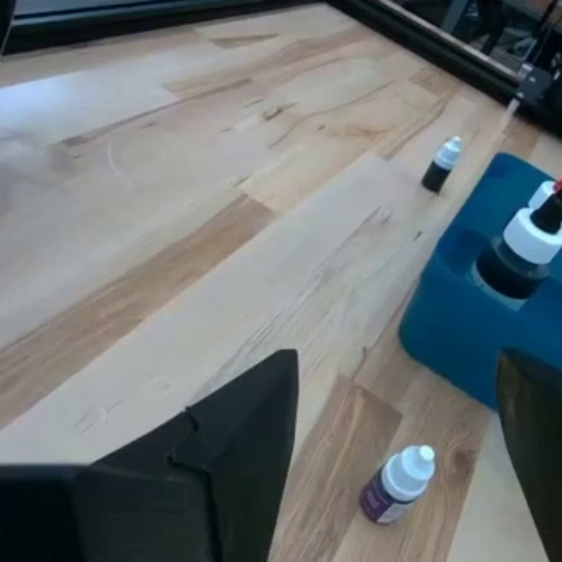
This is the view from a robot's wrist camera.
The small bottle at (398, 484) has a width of 1.8 cm.
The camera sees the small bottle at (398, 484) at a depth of 19.9 cm.
